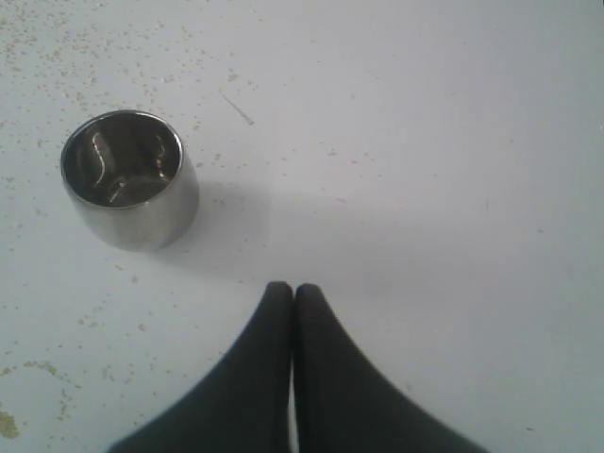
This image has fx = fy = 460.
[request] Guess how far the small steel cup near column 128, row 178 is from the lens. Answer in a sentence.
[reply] In camera coordinates, the small steel cup near column 128, row 178 has a depth of 35.5 cm.
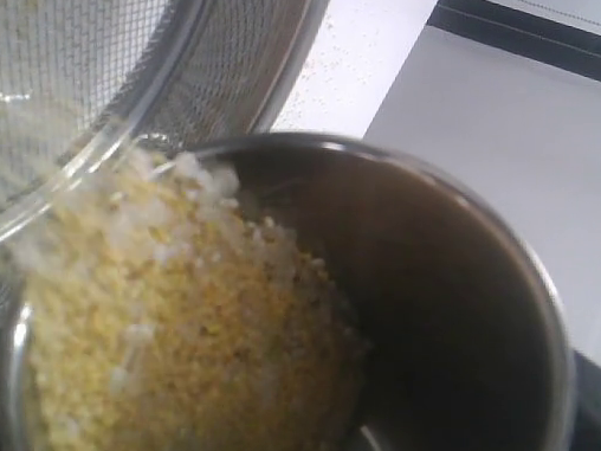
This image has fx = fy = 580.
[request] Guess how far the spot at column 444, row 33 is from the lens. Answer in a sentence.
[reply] In camera coordinates, the spot at column 444, row 33 has a depth of 96.7 cm.
